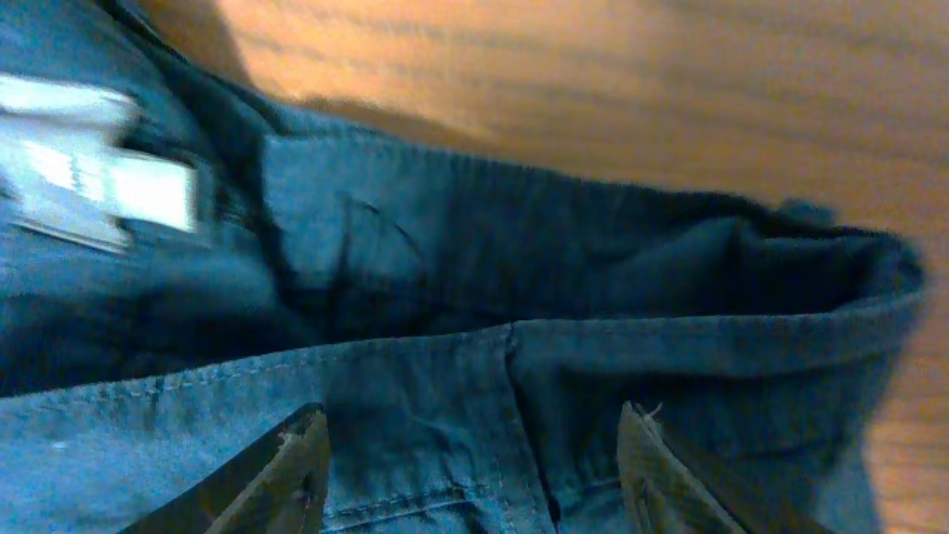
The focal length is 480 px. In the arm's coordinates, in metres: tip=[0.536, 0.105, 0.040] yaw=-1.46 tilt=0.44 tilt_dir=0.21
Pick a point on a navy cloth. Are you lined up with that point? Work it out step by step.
Navy cloth: at (466, 297)
Where the gripper would land: (475, 399)
Gap right in the image: about -0.003 m
Gap up in the image: about 0.027 m
Image right, in the arm's axes = (cos(yaw), sin(yaw)) = (cos(-1.46), sin(-1.46)) = (0.111, -0.994)
Image up, in the arm's axes = (-sin(yaw), cos(yaw)) = (0.994, 0.111)
Move = gap right * image right + gap up * image up = -0.003 * (0.111, -0.994) + 0.027 * (0.994, 0.111) = (0.027, 0.006) m
Goal = tip + move = (0.536, 0.105) + (0.027, 0.006) = (0.563, 0.111) m
Length of the move = sqrt(0.027^2 + 0.006^2) = 0.028 m
Lined up (within 0.02 m)? 0.028 >= 0.02, so no
